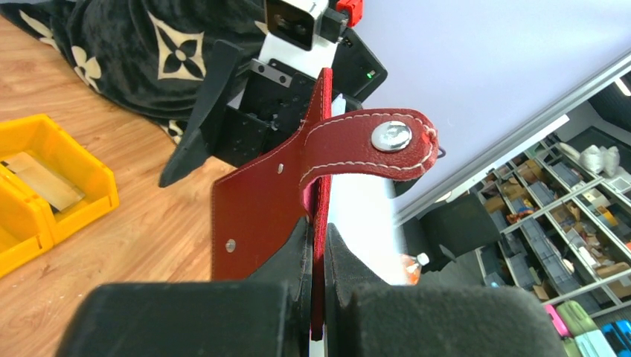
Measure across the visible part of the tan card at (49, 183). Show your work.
Physical span ≈ 11.7 cm
Edge pixels: (15, 155), (74, 204)
Span in the image = sqrt((74 - 15)^2 + (204 - 155)^2) = 77 px
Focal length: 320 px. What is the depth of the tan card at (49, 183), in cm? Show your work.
Depth = focal length * physical span / span in the image = 320 * 11.7 / 77 = 48.6 cm
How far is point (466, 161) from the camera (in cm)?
84.0
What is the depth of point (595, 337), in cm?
316.5
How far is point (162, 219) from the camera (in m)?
0.64
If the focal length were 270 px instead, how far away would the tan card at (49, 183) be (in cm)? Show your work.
Depth = focal length * physical span / span in the image = 270 * 11.7 / 77 = 41.0 cm
